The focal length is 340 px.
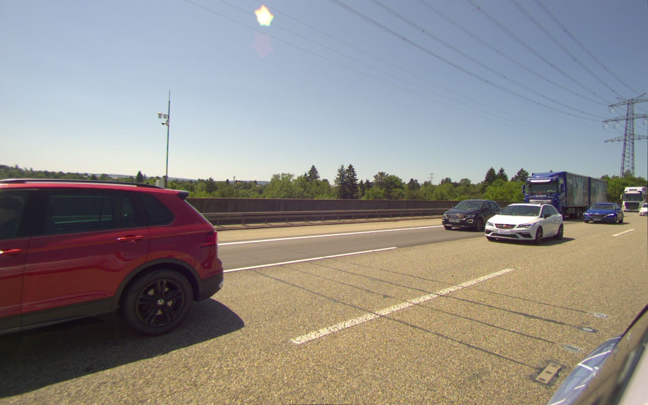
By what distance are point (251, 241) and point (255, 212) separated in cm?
522

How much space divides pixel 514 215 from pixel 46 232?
13.4 meters

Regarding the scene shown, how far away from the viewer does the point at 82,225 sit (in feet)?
11.1

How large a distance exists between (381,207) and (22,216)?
23147mm

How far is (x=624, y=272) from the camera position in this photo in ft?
23.2

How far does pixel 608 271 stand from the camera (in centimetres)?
714

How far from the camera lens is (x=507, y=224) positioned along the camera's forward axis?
11.9 m

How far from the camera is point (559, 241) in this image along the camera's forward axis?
1252cm

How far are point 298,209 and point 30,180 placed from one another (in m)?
17.0

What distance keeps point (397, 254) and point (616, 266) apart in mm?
4936

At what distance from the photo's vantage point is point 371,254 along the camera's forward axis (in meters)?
9.04

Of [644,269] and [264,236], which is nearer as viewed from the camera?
[644,269]

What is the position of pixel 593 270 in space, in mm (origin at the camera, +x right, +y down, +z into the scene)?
(5878, 1487, 7202)

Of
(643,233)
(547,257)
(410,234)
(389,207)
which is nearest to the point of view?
(547,257)

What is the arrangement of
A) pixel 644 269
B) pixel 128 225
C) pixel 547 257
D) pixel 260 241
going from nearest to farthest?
pixel 128 225, pixel 644 269, pixel 547 257, pixel 260 241

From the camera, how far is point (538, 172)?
28.8 m

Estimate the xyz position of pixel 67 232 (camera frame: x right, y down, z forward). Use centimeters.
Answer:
(-238, 30, 316)

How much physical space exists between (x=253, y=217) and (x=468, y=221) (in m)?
10.6

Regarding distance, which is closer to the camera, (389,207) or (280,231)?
(280,231)

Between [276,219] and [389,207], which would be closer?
[276,219]

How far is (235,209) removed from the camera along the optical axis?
57.6ft

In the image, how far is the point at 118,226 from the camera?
352cm

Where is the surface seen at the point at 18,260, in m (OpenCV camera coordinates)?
(-2.59, 0.51, 2.87)
